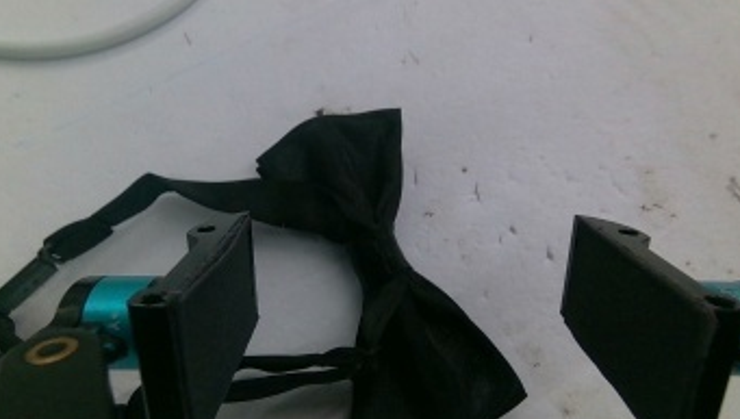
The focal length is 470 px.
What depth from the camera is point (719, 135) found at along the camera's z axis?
172mm

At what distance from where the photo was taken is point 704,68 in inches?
7.16

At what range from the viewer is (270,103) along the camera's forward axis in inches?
6.45

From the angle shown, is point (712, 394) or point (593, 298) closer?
point (712, 394)

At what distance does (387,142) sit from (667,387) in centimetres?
9.7

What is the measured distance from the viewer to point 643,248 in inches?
3.30

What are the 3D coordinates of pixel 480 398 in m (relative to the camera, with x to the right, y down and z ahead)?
(0.030, 0.051, 0.125)

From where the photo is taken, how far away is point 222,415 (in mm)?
129

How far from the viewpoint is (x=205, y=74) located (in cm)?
16.6

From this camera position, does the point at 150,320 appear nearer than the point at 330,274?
Yes

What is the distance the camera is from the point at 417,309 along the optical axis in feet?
0.425

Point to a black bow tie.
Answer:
[393, 287]

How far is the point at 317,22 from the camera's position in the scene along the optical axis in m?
0.177

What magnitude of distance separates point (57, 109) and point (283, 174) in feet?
0.275

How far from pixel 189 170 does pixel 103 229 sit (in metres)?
0.031

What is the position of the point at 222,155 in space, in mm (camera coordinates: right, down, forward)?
(-49, -18, 156)

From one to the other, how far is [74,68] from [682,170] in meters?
0.216
